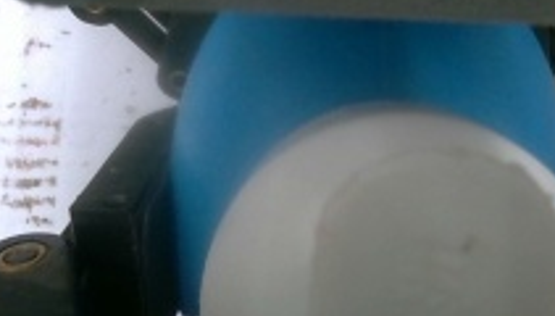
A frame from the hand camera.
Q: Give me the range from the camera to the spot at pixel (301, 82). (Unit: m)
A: 0.075 metres
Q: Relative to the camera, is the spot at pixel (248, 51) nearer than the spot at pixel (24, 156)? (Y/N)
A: Y
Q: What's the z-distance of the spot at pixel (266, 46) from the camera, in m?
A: 0.077 metres
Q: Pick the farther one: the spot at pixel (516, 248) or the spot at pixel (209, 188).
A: the spot at pixel (209, 188)
